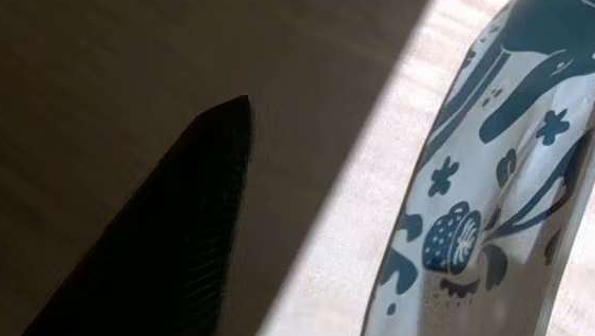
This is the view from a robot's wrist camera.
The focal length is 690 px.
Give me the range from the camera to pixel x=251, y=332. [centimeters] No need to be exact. 24
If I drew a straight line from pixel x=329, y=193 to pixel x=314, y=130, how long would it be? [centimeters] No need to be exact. 3
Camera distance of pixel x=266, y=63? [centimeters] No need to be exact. 27
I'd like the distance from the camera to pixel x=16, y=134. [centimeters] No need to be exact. 25
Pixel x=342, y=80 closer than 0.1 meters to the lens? No
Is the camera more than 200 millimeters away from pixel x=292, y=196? Yes
